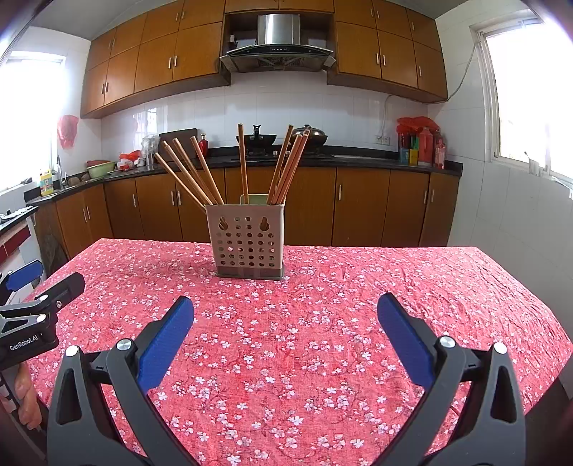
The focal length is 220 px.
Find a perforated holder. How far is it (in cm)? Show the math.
Pixel: (247, 235)
Endpoints: (211, 241), (283, 241)
Apparent span = 283 − 211 = 72 px
Physical span ≈ 12.7 cm
Distance = focal length × physical span / apparent span = 220 × 12.7 / 72 = 38.8 cm
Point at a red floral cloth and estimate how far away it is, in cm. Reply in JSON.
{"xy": [287, 371], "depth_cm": 21.9}
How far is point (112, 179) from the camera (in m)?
1.357
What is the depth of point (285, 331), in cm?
28.1
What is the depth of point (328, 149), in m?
1.895
